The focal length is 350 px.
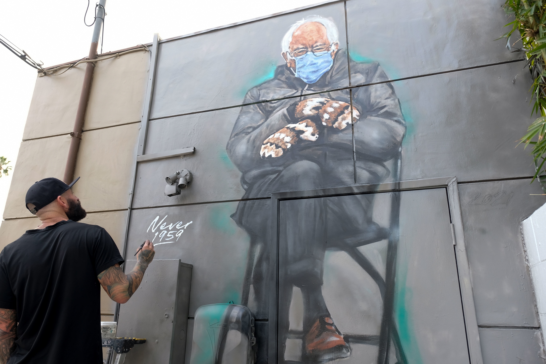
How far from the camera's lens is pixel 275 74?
4.22 m

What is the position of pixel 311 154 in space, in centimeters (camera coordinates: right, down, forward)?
(41, -29, 372)

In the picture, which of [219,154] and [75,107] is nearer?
[219,154]

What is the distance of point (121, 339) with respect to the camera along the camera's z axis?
10.3 ft

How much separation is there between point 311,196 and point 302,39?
6.50 ft

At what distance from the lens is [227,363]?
3086 mm

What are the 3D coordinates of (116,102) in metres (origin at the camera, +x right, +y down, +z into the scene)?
(-2.21, -1.12, 4.97)

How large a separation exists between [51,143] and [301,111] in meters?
3.70

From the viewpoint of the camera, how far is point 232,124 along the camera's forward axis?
4195 mm

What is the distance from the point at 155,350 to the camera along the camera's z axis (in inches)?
130

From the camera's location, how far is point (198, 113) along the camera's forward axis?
14.4ft

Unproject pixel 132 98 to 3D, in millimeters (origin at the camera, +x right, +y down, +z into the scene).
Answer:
(-1945, -1158, 4883)

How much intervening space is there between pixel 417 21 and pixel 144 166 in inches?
142

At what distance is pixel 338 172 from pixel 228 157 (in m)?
1.29

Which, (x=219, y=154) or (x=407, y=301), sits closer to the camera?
(x=407, y=301)

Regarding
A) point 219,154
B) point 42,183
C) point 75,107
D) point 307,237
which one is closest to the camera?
point 42,183

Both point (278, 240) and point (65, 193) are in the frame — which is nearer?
point (65, 193)

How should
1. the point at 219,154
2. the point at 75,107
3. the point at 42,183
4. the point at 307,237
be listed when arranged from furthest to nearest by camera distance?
the point at 75,107
the point at 219,154
the point at 307,237
the point at 42,183

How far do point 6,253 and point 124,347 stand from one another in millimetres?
1298

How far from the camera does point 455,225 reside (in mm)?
3059

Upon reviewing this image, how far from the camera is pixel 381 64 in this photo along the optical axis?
3814 mm

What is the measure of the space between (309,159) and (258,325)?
1.73 metres

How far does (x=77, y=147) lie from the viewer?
491 centimetres
